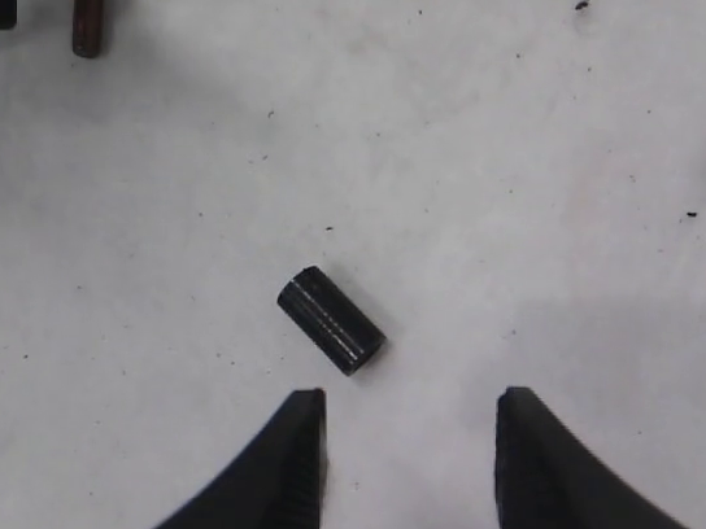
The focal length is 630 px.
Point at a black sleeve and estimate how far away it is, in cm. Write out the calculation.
Pixel: (331, 322)
Opposite edges: (291, 279), (369, 360)
Apparent span = sqrt((369 - 291)**2 + (360 - 279)**2) = 112 px
True span ~ 3.6 cm
Depth = focal length * true span / apparent span = 630 * 3.6 / 112 = 20.2 cm
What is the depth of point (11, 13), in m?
0.229
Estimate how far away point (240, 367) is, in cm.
21.7
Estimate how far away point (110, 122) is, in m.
0.231
